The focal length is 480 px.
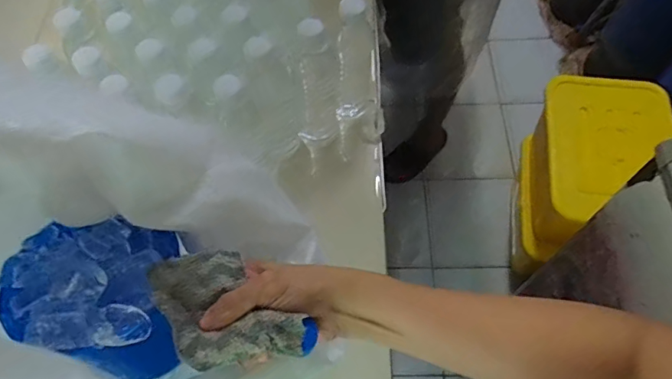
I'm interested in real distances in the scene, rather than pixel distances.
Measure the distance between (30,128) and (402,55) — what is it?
3.844 ft

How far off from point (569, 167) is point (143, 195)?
112.4 centimetres

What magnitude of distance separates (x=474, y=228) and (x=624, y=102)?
0.648 meters

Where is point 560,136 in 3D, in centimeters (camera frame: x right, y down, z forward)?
(56.6, -13.3, 119.9)

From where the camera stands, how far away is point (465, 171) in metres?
1.802

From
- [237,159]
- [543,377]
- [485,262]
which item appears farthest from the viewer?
[485,262]

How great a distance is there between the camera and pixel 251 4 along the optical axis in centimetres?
59.9

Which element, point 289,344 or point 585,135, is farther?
point 585,135

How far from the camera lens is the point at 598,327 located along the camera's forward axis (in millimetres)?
307

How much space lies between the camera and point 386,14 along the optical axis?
1.229m

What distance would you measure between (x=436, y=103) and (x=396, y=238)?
533 mm

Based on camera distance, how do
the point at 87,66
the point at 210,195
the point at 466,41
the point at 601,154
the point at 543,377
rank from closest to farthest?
the point at 543,377, the point at 210,195, the point at 87,66, the point at 601,154, the point at 466,41

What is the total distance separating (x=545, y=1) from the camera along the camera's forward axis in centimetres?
242.1

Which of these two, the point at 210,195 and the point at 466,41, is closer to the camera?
the point at 210,195

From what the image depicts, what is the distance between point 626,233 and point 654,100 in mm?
669

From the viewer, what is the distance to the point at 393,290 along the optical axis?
1.181 ft

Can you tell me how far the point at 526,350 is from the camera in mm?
325

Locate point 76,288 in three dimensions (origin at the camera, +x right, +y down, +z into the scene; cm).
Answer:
(-20.5, 7.8, 37.6)

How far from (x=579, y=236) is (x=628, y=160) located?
357 millimetres

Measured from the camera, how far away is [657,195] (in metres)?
0.676

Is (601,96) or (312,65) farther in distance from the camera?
(601,96)

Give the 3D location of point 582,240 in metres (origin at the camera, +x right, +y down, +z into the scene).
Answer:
(0.478, 0.098, 0.926)

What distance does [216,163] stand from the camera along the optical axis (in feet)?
1.421
